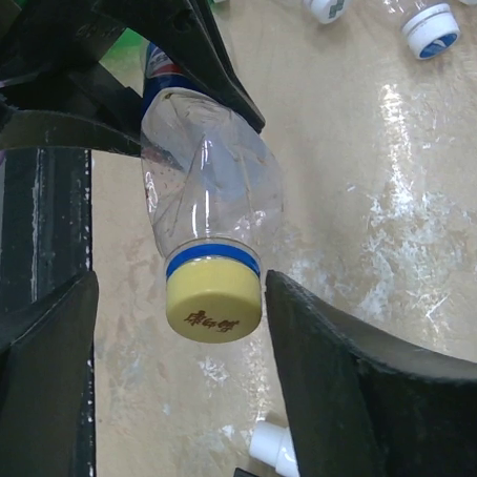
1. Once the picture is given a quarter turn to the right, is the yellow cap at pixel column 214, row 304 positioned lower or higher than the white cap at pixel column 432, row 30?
Higher
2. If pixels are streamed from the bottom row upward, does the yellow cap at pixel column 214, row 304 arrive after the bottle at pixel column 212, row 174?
No
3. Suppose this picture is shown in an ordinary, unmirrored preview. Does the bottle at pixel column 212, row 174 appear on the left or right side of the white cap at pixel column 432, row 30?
Left
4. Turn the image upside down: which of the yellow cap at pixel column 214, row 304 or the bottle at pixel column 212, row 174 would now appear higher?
The yellow cap
